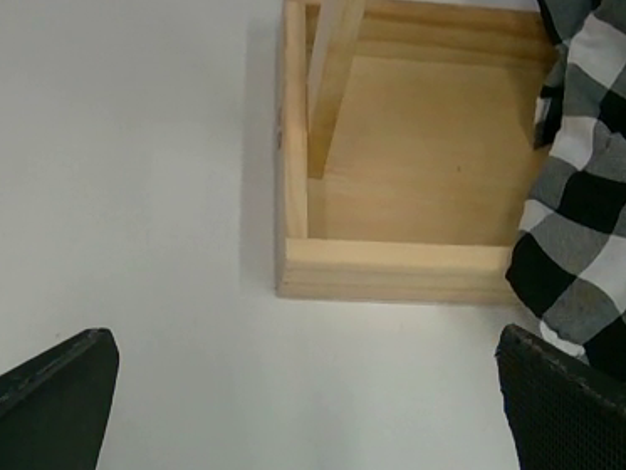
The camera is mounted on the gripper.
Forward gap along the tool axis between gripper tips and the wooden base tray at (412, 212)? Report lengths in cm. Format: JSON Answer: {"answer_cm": 24.3}
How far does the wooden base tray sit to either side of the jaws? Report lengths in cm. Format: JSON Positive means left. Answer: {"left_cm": -7.8}
